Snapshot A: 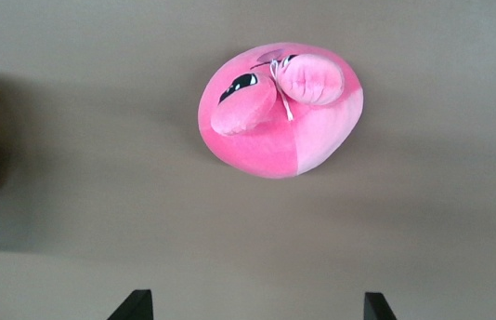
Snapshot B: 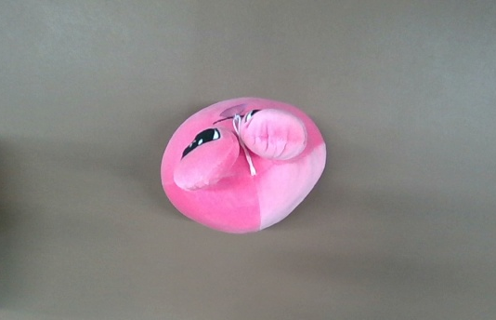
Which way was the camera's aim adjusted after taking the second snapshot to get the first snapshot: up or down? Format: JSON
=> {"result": "down"}
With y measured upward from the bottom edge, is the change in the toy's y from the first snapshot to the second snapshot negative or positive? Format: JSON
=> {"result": "negative"}
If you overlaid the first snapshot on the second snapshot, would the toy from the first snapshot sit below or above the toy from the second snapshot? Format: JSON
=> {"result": "above"}
